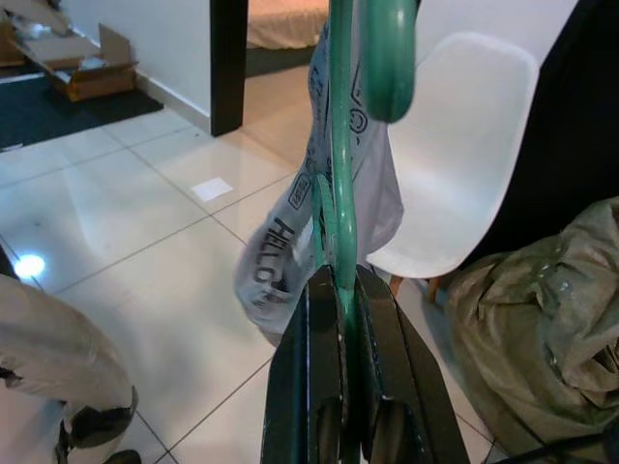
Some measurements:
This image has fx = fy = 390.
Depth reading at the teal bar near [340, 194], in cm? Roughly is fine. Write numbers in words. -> Nine centimetres
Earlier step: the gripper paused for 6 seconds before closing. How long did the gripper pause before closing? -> It paused for 6 seconds.
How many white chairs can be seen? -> There is one white chair.
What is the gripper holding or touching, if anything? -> A green, hanger-like object
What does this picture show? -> A gripper reaches into a room with a glossy tiled floor, where there are a green hanger-like object, a grey plastic bag with printed words, a white chair and some crumpled olive-coloured fabric.
